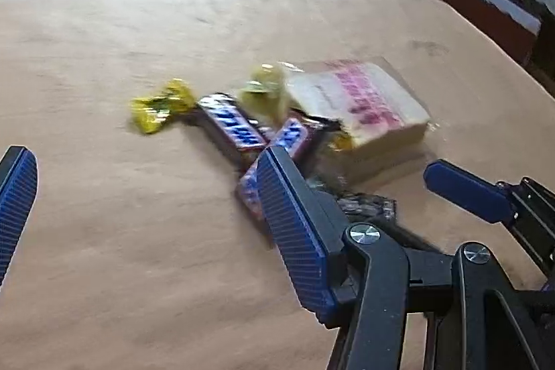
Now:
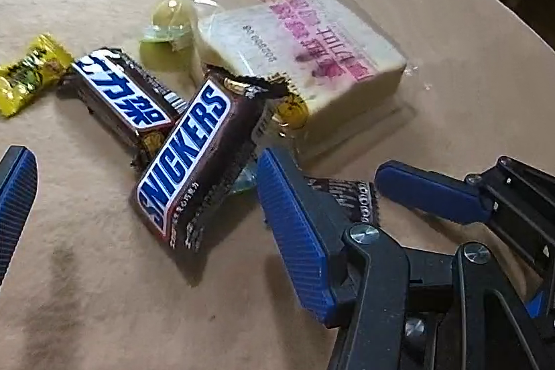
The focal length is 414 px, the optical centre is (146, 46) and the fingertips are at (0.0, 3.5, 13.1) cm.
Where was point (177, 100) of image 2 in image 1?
[268, 132]
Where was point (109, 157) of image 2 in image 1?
[218, 167]
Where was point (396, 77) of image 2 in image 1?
[421, 130]
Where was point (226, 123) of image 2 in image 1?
[300, 145]
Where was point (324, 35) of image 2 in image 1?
[371, 96]
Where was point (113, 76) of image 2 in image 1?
[226, 111]
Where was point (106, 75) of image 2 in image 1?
[221, 111]
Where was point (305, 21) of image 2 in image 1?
[359, 85]
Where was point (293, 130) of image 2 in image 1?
[342, 155]
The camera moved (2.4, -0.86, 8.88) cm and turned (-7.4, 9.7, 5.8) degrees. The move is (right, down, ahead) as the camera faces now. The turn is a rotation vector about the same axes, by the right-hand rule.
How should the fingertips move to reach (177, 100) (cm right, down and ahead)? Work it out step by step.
Match in image 1: (268, 132)
Lens distortion: too large to triangulate
Depth ~ 18.1 cm
Right of the camera = (x - centre x) * depth / focal length = (177 - 146) * 18.1 / 414 = 1.4 cm
Down from the camera = (y - centre y) * depth / focal length = (100 - 46) * 18.1 / 414 = 2.4 cm
Offset = (right, down, depth) - fingertips = (1.4, 2.4, 18.1) - (0.0, 3.5, 13.1) = (1.4, -1.1, 5.0) cm
Is that point where the fingertips would close? no
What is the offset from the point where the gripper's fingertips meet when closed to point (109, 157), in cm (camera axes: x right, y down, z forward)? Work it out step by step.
Match in image 1: (218, 167)
Lens distortion: small
With the camera's turn undone = (218, 167) rotated by (7.4, -9.7, -5.8) degrees = (155, 105)
Disparity in y = 105 - 157 = -52 px
Pixels from centre = 105 - 46 = 59 px
Depth = (focal length * move down - pixels from centre * move ahead) / disparity = (414 * (-0.86) - 59 * 8.88) / (-52) = (-356.04 - 523.92) / (-52) = -879.96 / (-52) = 16.9 cm
Right of the camera ~ -1.5 cm
Down from the camera ~ 4.7 cm
Offset = (right, down, depth) - fingertips = (-1.5, 4.7, 16.9) - (0.0, 3.5, 13.1) = (-1.5, 1.2, 3.8) cm
Is that point where the fingertips would close? no
